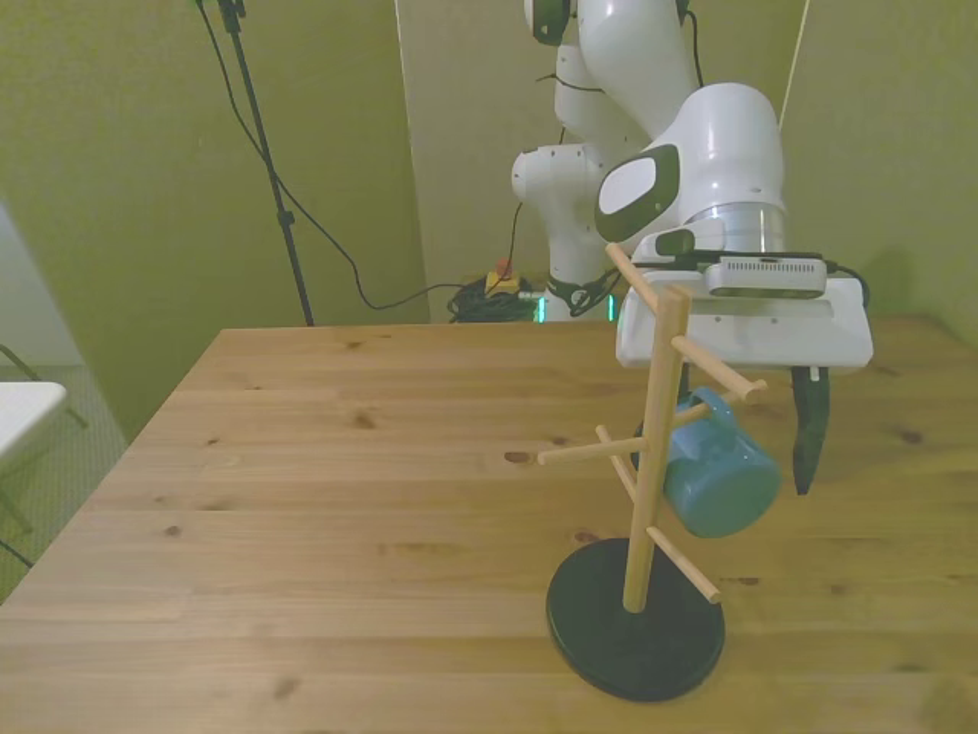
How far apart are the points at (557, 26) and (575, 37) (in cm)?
3.3
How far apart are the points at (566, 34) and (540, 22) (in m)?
0.038
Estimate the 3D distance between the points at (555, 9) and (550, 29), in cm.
3.1
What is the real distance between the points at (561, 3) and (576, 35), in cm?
5.3
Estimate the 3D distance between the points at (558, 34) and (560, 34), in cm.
0.2
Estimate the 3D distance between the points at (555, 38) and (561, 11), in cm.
4.8
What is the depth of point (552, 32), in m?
0.799
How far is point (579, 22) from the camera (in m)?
0.779
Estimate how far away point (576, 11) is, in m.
0.767
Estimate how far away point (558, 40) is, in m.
0.814
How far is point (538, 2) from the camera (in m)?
0.783
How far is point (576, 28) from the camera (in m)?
0.789
